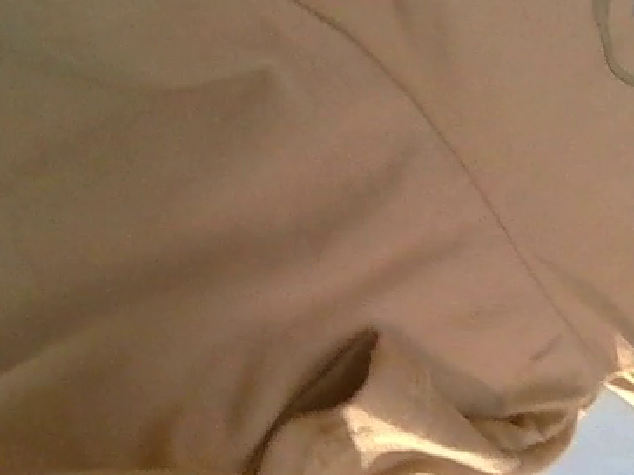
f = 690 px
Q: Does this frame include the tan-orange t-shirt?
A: yes
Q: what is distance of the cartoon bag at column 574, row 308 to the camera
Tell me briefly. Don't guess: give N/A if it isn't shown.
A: N/A
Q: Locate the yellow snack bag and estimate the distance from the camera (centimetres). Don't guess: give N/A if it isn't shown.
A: N/A
